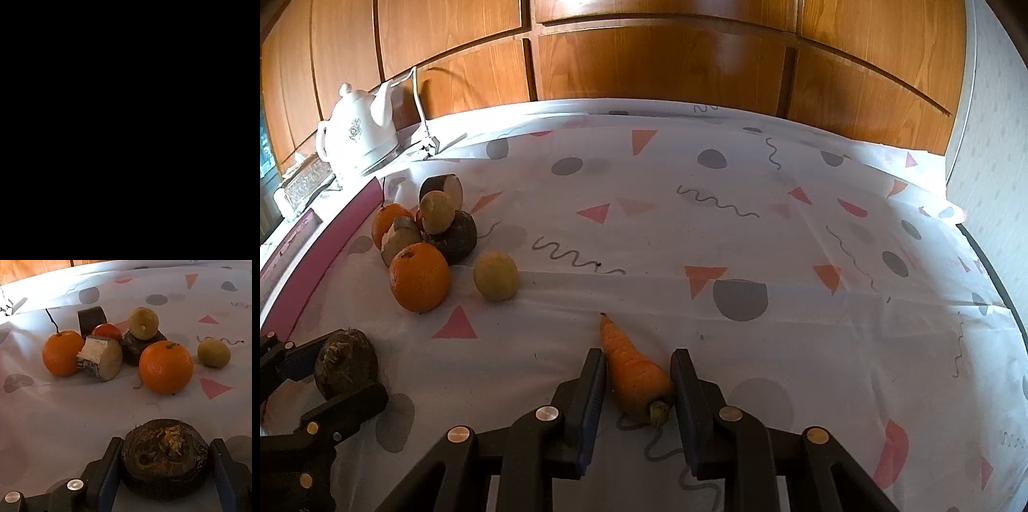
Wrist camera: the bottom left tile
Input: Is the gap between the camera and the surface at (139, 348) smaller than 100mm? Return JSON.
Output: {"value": false}
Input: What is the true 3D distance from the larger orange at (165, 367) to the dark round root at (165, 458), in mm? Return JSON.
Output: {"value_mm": 66}
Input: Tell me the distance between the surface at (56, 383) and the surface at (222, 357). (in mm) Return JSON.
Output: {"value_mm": 141}
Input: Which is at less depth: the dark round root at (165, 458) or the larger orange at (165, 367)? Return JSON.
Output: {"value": "dark round root"}
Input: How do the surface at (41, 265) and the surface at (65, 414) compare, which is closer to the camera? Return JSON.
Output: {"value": "surface at (65, 414)"}
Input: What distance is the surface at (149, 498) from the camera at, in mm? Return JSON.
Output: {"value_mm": 97}
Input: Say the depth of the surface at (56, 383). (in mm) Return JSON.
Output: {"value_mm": 179}
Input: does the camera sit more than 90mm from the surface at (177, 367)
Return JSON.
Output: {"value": true}
